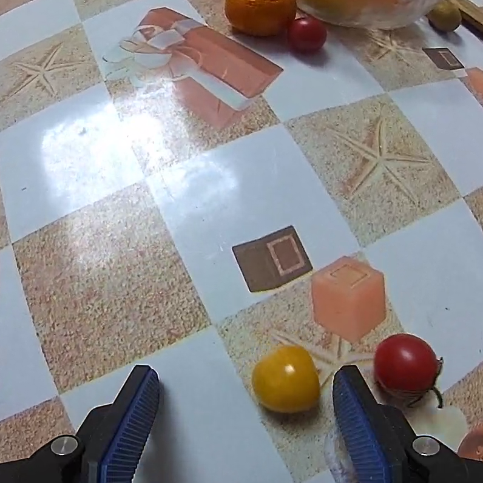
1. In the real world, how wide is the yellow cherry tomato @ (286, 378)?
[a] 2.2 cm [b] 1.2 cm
[a] 2.2 cm
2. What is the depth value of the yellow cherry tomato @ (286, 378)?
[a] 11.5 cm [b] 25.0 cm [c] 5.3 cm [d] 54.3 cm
[a] 11.5 cm
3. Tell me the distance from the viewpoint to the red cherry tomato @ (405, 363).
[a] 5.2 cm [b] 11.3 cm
[b] 11.3 cm
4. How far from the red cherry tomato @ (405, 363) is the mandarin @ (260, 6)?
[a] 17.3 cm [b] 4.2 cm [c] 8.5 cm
[a] 17.3 cm
